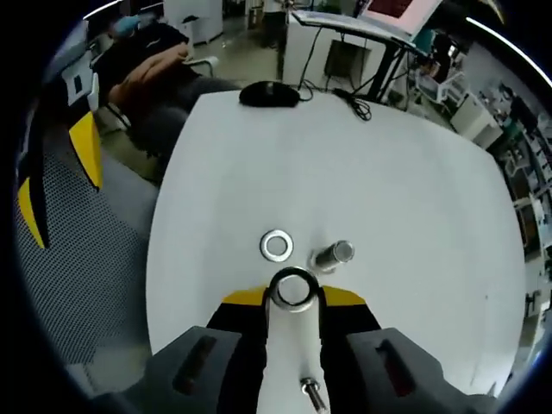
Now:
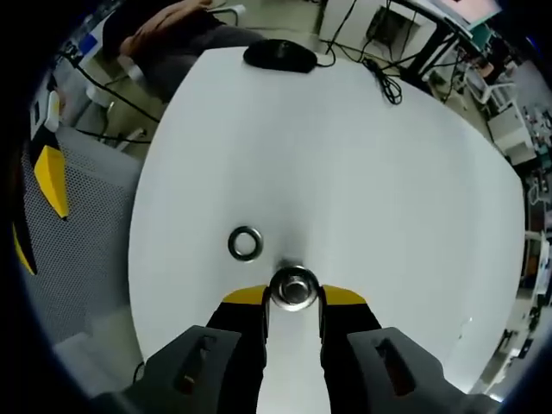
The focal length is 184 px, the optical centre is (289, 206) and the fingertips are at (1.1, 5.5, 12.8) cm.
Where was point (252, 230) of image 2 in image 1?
[280, 234]
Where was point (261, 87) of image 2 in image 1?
[258, 122]
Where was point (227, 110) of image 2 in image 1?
[235, 142]
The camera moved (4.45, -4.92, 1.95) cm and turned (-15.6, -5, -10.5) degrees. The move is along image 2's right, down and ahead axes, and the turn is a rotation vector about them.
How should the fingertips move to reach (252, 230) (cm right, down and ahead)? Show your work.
In image 1: (280, 234)
Lens distortion: small
Corrected for the turn = (280, 234) rotated by (15.6, 5, 10.5) degrees = (296, 183)
Shift in y = 183 - 230 = -47 px
Pixels from centre = 183 - 206 = -23 px
Depth = (focal length * move down - pixels from centre * move ahead) / shift = (184 * (-4.92) - (-23) * 1.95) / (-47) = (-905.28 - (-44.85)) / (-47) = -860.43 / (-47) = 18.3 cm
Right of the camera = (x - centre x) * depth / focal length = (252 - 289) * 18.3 / 184 = -3.7 cm
Down from the camera = (y - centre y) * depth / focal length = (230 - 206) * 18.3 / 184 = 2.4 cm
Offset = (right, down, depth) - fingertips = (-3.7, 2.4, 18.3) - (1.1, 5.5, 12.8) = (-4.8, -3.1, 5.5) cm
Between the fingers? no
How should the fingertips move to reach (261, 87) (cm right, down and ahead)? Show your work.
In image 1: (258, 122)
Lens distortion: too large to triangulate
Depth by eye ~ 21.2 cm
Right of the camera ~ -3.8 cm
Down from the camera ~ -16.3 cm
Offset = (right, down, depth) - fingertips = (-3.8, -16.3, 21.2) - (1.1, 5.5, 12.8) = (-4.9, -21.8, 8.4) cm
Between the fingers? no
